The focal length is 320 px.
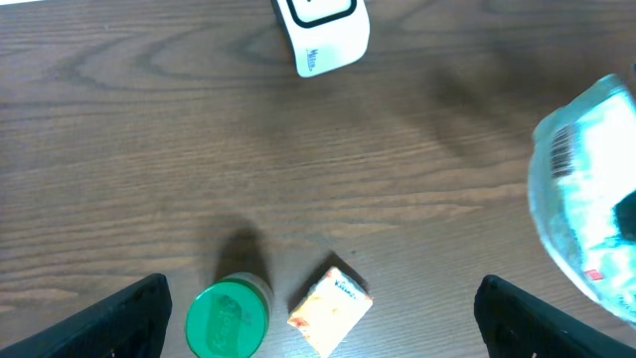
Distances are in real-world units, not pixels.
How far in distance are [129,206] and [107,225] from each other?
0.029 meters

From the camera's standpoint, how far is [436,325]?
0.349 meters

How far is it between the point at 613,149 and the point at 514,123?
289 mm

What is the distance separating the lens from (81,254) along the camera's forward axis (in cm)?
33.6

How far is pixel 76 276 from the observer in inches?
13.07

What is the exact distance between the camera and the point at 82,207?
1.132 ft

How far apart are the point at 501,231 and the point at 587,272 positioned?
0.791ft

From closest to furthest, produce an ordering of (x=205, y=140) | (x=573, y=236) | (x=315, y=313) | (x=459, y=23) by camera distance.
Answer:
1. (x=573, y=236)
2. (x=315, y=313)
3. (x=205, y=140)
4. (x=459, y=23)

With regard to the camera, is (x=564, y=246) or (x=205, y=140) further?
(x=205, y=140)

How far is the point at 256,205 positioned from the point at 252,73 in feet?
0.523

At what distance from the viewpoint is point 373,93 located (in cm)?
39.3

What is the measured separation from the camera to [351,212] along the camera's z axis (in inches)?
14.37

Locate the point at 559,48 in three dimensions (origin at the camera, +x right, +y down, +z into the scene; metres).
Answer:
(0.318, -0.174, 0.424)

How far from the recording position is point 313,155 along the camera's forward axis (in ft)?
1.227

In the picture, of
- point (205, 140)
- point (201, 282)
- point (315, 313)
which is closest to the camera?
point (315, 313)

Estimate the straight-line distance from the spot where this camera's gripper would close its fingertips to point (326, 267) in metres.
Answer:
0.264

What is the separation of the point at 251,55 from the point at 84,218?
261mm

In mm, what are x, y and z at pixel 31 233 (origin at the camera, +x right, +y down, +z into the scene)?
(-305, 57, 337)

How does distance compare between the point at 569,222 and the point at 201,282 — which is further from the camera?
the point at 201,282

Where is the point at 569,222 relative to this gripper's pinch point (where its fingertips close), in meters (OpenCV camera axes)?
(0.117, -0.014, 0.053)

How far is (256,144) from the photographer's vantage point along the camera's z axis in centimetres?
37.1

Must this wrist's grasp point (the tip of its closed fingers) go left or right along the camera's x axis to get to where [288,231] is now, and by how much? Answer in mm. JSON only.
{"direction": "left", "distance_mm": 34}

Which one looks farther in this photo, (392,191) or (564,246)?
(392,191)

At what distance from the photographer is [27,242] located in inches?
13.18

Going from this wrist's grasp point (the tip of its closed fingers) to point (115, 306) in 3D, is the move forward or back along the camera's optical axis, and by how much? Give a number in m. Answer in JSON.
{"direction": "back", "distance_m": 0.021}

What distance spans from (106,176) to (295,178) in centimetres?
20.8

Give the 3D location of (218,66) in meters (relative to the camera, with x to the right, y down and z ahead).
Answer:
(-0.123, -0.136, 0.386)
